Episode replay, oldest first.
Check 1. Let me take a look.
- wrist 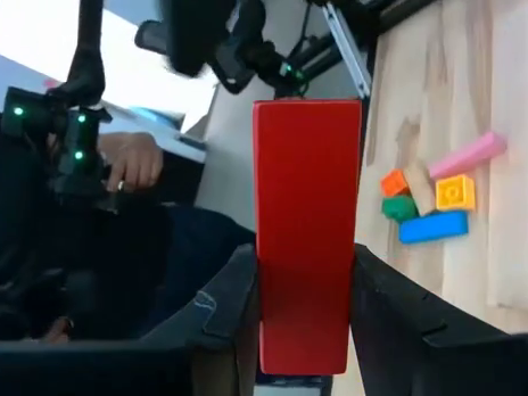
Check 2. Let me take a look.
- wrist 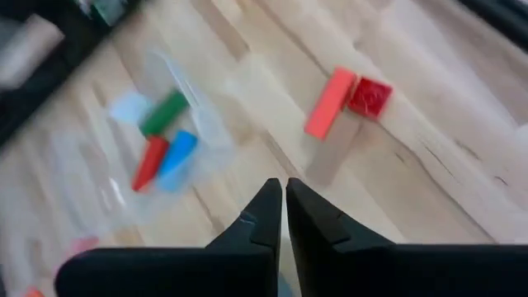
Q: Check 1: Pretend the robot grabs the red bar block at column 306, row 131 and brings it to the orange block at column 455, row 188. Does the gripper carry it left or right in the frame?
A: Right
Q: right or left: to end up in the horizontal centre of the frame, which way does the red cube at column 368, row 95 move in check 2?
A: Left
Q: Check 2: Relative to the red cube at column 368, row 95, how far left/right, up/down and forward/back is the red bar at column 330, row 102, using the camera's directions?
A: Left 3.2 cm / down 0.3 cm / forward 2.0 cm
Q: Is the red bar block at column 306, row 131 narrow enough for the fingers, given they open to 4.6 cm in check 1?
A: Yes
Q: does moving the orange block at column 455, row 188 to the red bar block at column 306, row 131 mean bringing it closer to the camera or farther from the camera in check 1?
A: Closer
